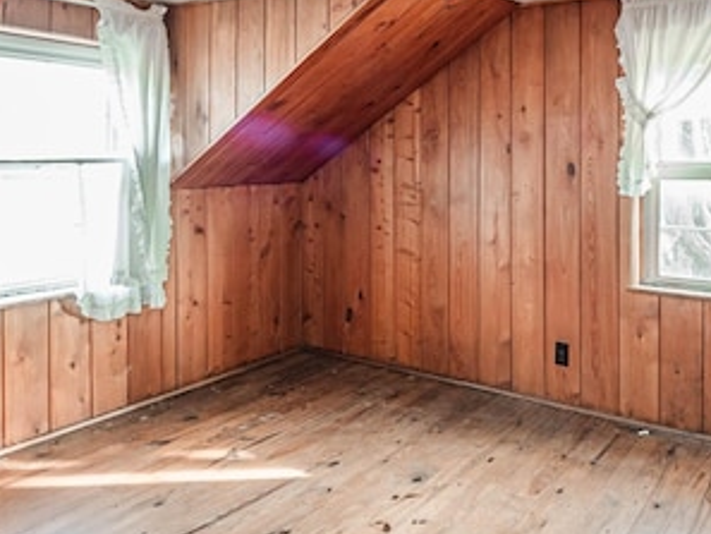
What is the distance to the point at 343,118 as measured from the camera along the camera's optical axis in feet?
12.0

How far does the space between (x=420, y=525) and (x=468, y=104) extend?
2111mm

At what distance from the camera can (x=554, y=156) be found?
3233 millimetres

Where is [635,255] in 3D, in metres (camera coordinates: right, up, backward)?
(1.38, 0.07, -3.08)

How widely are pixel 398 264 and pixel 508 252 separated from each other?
0.74m

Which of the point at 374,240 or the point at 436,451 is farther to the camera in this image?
the point at 374,240

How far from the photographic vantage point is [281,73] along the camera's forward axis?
9.71 feet

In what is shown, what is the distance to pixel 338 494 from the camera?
106 inches

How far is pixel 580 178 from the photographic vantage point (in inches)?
125

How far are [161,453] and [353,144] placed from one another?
1.99 meters

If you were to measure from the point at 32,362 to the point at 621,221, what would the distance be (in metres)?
2.79

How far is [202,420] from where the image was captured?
346cm

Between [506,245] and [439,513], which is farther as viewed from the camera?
[506,245]

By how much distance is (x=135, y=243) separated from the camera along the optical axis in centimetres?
345

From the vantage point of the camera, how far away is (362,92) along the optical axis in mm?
3406

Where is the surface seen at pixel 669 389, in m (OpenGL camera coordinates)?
(1.49, -0.56, -3.05)

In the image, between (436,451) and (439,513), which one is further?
(436,451)

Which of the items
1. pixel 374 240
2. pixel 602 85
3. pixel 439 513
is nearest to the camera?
pixel 439 513

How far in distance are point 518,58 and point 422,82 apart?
0.60 m

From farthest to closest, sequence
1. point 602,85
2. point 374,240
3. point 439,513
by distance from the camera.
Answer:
1. point 374,240
2. point 602,85
3. point 439,513

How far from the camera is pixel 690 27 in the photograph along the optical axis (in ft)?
8.71

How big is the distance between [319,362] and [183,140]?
1613 mm

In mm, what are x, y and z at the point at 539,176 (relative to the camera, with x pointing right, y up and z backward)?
(975, 486, -3302)
